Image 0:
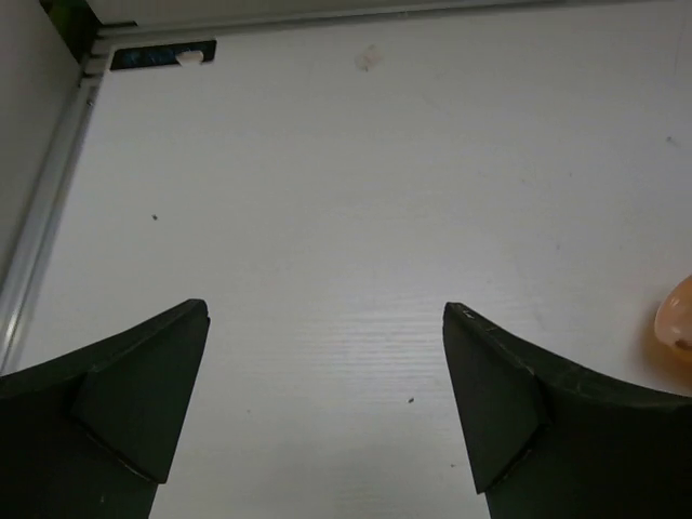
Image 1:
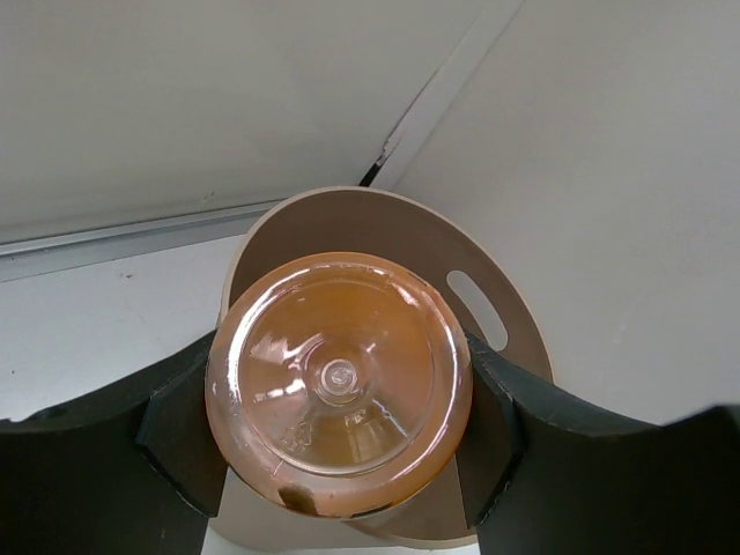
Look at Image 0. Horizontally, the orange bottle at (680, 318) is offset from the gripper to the right.
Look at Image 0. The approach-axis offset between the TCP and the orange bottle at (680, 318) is 5.7cm.
